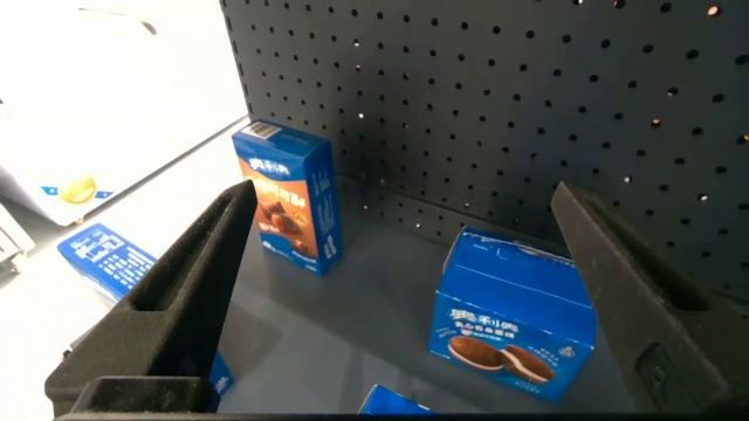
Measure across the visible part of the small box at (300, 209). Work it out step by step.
Real size ≈ 16.1 cm
Edge pixels: (276, 125), (319, 275)
Size in pixels = √((319 − 276)² + (275 − 125)²) = 156 px
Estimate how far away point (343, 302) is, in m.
0.391
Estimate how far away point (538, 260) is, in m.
0.307
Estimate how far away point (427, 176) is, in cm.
40.7
